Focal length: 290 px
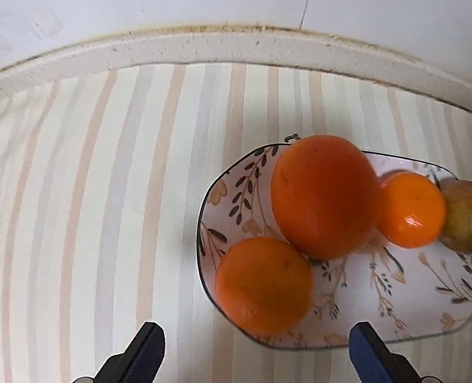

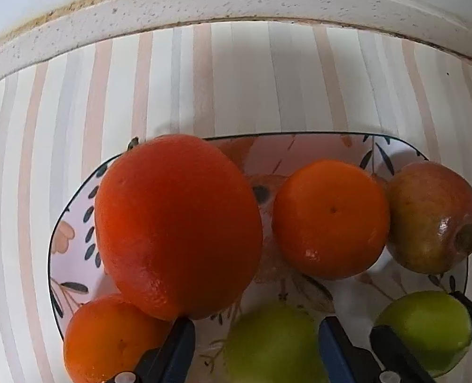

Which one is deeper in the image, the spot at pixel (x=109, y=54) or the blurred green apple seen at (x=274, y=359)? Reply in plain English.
The spot at pixel (x=109, y=54) is the more distant one.
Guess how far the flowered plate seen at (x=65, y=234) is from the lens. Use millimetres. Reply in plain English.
The depth is 153 millimetres.
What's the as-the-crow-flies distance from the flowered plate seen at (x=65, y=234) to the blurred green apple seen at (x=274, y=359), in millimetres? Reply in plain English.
It's about 138 millimetres.
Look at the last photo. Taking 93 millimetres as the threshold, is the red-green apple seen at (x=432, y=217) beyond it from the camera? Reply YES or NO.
YES.
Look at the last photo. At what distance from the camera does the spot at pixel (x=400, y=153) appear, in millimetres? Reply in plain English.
It's roughly 168 millimetres from the lens.
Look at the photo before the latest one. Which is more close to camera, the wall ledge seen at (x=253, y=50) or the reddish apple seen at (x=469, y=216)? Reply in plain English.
It's the reddish apple.
